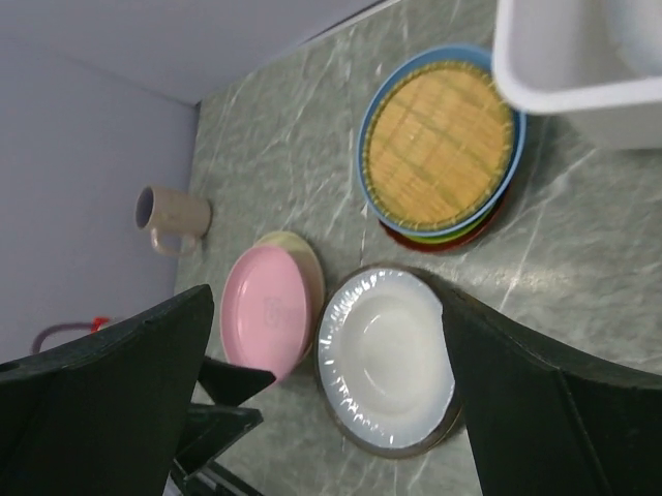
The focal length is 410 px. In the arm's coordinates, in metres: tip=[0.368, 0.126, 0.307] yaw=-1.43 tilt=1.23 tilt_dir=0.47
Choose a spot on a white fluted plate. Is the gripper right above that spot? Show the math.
White fluted plate: at (385, 357)
Going straight down, the gripper lands at: (561, 321)
Offset right in the picture ~ -0.182 m
Offset up in the picture ~ -0.036 m
Picture right, in the arm's axes = (cos(yaw), sin(yaw)) = (cos(-1.43), sin(-1.43)) = (0.140, -0.990)
Picture up, in the arm's axes = (-sin(yaw), cos(yaw)) = (0.990, 0.140)
Move = offset right * picture right + offset up * picture up = -0.182 * (0.140, -0.990) + (-0.036) * (0.990, 0.140) = (-0.061, 0.175) m
Target = tip + move = (0.368, 0.126) + (-0.061, 0.175) = (0.307, 0.301) m
Length of the move = sqrt((-0.061)**2 + 0.175**2) = 0.185 m
Lined up (within 0.02 m)? 0.185 >= 0.02, so no
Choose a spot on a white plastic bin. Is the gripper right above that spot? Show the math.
White plastic bin: at (579, 52)
Going straight down, the gripper lands at: (561, 321)
Offset right in the picture ~ 0.056 m
Offset up in the picture ~ 0.203 m
Picture right, in the arm's axes = (cos(yaw), sin(yaw)) = (cos(-1.43), sin(-1.43)) = (0.140, -0.990)
Picture up, in the arm's axes = (-sin(yaw), cos(yaw)) = (0.990, 0.140)
Move = offset right * picture right + offset up * picture up = 0.056 * (0.140, -0.990) + 0.203 * (0.990, 0.140) = (0.209, -0.027) m
Target = tip + move = (0.368, 0.126) + (0.209, -0.027) = (0.577, 0.099) m
Length of the move = sqrt(0.209**2 + (-0.027)**2) = 0.211 m
Lined up (within 0.02 m)? 0.211 >= 0.02, so no
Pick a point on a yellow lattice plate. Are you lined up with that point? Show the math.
Yellow lattice plate: at (440, 140)
Going straight down, the gripper lands at: (561, 321)
Offset right in the picture ~ -0.088 m
Offset up in the picture ~ 0.191 m
Picture right, in the arm's axes = (cos(yaw), sin(yaw)) = (cos(-1.43), sin(-1.43)) = (0.140, -0.990)
Picture up, in the arm's axes = (-sin(yaw), cos(yaw)) = (0.990, 0.140)
Move = offset right * picture right + offset up * picture up = -0.088 * (0.140, -0.990) + 0.191 * (0.990, 0.140) = (0.177, 0.114) m
Target = tip + move = (0.368, 0.126) + (0.177, 0.114) = (0.545, 0.240) m
Length of the move = sqrt(0.177**2 + 0.114**2) = 0.211 m
Lined up (within 0.02 m)? 0.211 >= 0.02, so no
